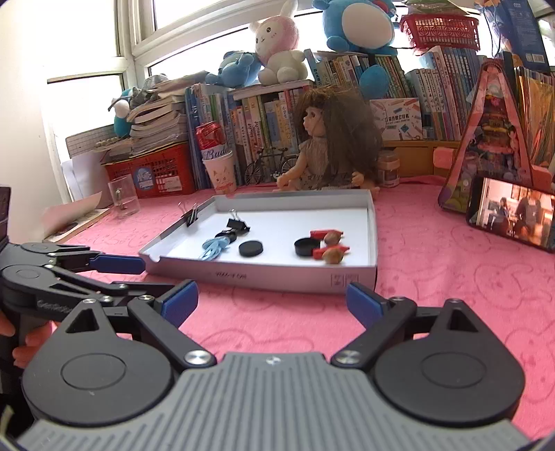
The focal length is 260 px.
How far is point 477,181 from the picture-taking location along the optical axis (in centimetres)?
29.6

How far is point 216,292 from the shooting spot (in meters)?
0.28

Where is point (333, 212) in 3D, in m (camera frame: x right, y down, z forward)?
(0.099, -0.014, 0.426)

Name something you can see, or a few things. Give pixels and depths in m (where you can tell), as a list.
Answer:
- glass (123, 196)
- shallow white box tray (278, 278): 0.258 m

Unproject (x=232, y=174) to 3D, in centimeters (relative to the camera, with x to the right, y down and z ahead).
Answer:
(-10.4, -11.7, 63.7)

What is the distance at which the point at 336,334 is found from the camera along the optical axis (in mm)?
203

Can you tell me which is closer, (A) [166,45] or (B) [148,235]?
(B) [148,235]

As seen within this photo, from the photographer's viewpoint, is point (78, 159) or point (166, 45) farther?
point (166, 45)

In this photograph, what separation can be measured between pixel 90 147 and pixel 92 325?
932mm

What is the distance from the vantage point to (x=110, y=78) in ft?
2.57

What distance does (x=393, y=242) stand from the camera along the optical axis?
0.32m

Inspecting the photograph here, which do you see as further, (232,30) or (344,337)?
(232,30)

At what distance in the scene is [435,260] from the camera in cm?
26.3

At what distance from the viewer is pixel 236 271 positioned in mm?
271

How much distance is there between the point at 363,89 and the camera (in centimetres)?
51.1

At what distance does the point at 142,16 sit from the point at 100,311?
1.28m

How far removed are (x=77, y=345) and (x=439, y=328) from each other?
0.343 ft

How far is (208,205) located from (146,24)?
3.182ft
